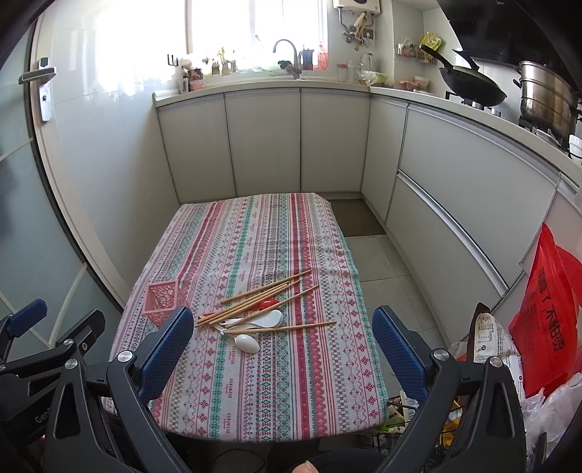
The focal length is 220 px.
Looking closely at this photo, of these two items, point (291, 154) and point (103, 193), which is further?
point (291, 154)

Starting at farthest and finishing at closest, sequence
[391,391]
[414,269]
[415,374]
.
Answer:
[414,269], [391,391], [415,374]

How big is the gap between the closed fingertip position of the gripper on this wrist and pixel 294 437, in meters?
0.327

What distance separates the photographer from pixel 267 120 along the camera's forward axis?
1.075 m

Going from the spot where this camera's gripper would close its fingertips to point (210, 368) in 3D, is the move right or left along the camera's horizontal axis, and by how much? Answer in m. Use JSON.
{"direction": "left", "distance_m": 0.148}

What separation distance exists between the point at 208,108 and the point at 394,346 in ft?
4.209

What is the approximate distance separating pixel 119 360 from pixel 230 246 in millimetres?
609

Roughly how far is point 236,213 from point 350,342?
1.912 feet

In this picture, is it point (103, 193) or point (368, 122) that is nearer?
point (103, 193)

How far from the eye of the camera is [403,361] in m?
0.078

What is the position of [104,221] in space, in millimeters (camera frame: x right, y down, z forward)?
(-667, -91, 626)

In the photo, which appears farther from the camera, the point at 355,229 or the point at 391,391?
the point at 355,229

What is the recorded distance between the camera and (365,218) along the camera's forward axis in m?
1.310

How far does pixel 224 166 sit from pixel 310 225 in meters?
0.784

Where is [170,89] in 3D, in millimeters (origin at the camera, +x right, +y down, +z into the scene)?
(-739, -1019, 1050)

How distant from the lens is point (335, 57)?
1194 mm

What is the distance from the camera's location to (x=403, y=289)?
2.913ft

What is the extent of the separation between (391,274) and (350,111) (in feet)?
2.970

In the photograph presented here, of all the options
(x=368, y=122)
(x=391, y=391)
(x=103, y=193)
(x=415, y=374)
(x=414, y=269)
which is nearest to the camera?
(x=415, y=374)

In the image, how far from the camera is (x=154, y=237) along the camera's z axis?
1.032 meters

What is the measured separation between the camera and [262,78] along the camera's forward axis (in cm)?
126.1

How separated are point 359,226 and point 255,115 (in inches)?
33.69

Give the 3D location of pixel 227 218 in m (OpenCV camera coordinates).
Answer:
(-0.199, -0.097, 0.772)

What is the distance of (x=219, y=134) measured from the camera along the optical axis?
1.098 meters

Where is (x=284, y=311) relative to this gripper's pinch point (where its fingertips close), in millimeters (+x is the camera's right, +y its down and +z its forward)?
(1, 109, 352)

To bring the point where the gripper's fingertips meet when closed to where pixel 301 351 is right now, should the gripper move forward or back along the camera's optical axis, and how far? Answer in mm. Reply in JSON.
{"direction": "forward", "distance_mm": 279}

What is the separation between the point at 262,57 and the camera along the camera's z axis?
1146mm
